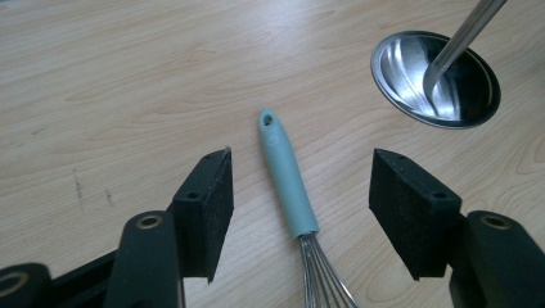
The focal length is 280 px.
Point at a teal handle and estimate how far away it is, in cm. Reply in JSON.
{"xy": [275, 144], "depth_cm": 23.6}
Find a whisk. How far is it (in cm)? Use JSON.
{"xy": [325, 291], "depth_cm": 20.3}
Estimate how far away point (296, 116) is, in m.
0.28
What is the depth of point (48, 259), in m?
0.20
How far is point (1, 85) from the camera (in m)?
0.27
